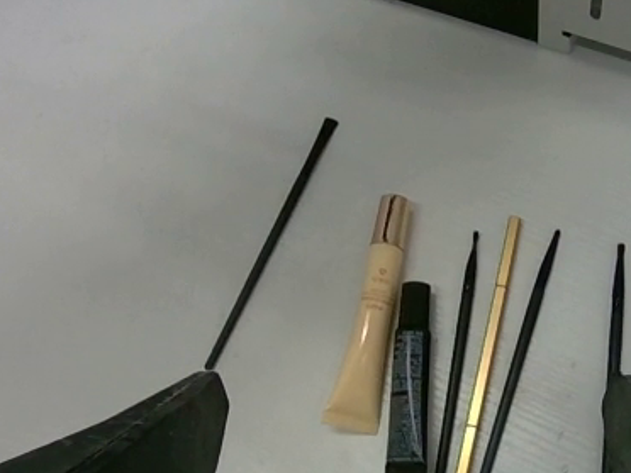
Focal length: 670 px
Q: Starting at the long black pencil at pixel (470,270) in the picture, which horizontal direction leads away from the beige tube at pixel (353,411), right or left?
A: right
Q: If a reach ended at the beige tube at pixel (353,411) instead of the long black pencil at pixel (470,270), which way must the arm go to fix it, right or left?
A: right
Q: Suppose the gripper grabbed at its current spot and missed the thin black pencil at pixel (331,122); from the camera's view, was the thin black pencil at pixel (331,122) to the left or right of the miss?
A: left
